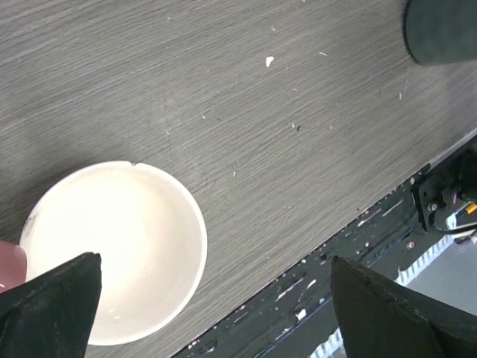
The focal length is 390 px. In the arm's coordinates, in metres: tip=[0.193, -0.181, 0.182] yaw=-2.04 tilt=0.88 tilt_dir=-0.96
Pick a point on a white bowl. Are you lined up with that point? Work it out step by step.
White bowl: pixel (119, 211)
Going straight down, the gripper lands at: (111, 215)
Offset right in the picture ≈ 0.005 m
Offset up in the picture ≈ 0.004 m
Picture right, in the arm's axes = (cos(yaw), sin(yaw)) = (cos(-2.04), sin(-2.04)) = (-0.452, -0.892)
Picture up, in the arm's axes = (-sin(yaw), cos(yaw)) = (0.892, -0.452)
Move = offset right × picture right + offset up × picture up = 0.005 × (-0.452, -0.892) + 0.004 × (0.892, -0.452) = (0.001, -0.006) m
Target = tip + move = (0.193, -0.181) + (0.001, -0.006) = (0.194, -0.187) m
Length of the move = √(0.001² + (-0.006)²) = 0.006 m
Lined up (within 0.02 m)? 0.006 < 0.02, so yes
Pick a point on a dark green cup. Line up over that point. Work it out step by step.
Dark green cup: pixel (463, 28)
Going straight down, the gripper lands at: (111, 215)
Offset right in the picture ≈ 0.322 m
Offset up in the picture ≈ 0.168 m
Picture right, in the arm's axes = (cos(yaw), sin(yaw)) = (cos(-2.04), sin(-2.04)) = (-0.452, -0.892)
Picture up, in the arm's axes = (-sin(yaw), cos(yaw)) = (0.892, -0.452)
Move = offset right × picture right + offset up × picture up = 0.322 × (-0.452, -0.892) + 0.168 × (0.892, -0.452) = (0.004, -0.363) m
Target = tip + move = (0.193, -0.181) + (0.004, -0.363) = (0.197, -0.544) m
Length of the move = √(0.004² + (-0.363)²) = 0.363 m
Lined up before the move (within 0.02 m)? 0.363 ≥ 0.02, so no
